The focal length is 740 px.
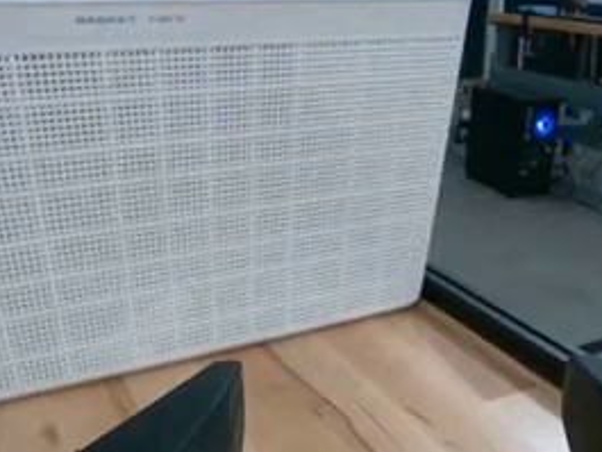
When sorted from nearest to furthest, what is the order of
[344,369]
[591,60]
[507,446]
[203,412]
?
[203,412] → [507,446] → [344,369] → [591,60]

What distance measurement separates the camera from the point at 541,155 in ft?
11.554

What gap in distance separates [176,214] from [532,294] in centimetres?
234.2

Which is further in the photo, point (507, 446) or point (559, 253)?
point (559, 253)

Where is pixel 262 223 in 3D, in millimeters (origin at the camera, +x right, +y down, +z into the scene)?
(-22, -1, 451)

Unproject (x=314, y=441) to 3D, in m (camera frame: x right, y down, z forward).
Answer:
(0.008, 0.117, 0.392)

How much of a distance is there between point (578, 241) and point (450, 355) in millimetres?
2782

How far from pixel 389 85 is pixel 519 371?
19.5 cm

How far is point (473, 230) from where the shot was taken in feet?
10.413

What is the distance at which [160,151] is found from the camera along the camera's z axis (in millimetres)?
406

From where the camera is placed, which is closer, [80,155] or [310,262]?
[80,155]

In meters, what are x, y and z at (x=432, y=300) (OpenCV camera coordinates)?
(0.100, 0.057, 0.550)

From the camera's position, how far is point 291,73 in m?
0.421

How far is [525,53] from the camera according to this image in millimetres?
3623

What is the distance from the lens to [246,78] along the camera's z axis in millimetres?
410

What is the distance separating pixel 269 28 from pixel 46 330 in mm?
207

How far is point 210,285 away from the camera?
0.454 meters

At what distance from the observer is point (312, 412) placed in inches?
16.44

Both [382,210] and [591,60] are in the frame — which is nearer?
[382,210]

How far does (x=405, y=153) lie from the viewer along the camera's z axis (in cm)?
47.3

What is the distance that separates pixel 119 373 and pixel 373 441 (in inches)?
6.44

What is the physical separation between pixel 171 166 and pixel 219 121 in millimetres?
36

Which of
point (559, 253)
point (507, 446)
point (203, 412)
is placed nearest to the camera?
point (203, 412)
